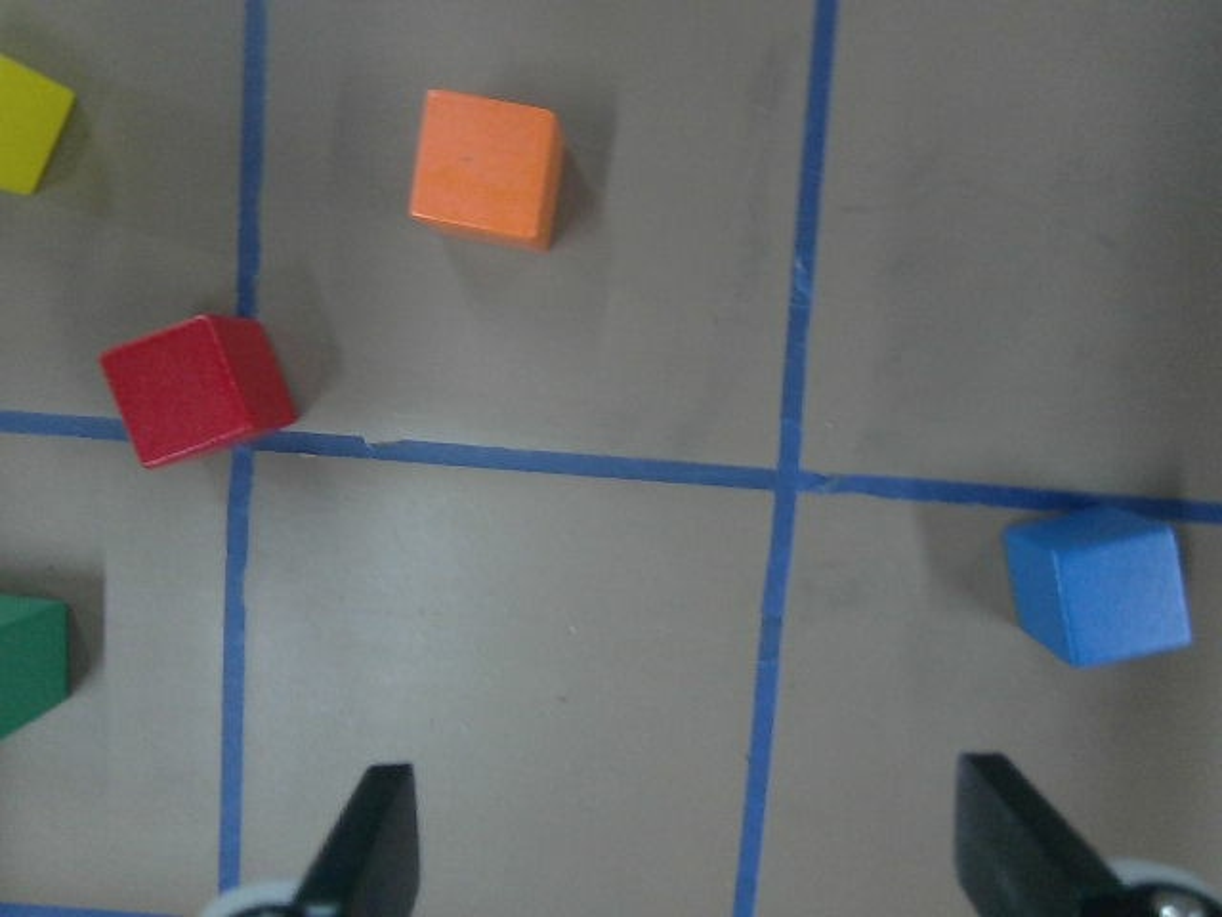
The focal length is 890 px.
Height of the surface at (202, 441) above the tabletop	5.0 cm
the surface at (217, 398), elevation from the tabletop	5.0 cm
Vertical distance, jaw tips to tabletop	24.4 cm
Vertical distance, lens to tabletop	39.6 cm
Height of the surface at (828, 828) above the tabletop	0.0 cm
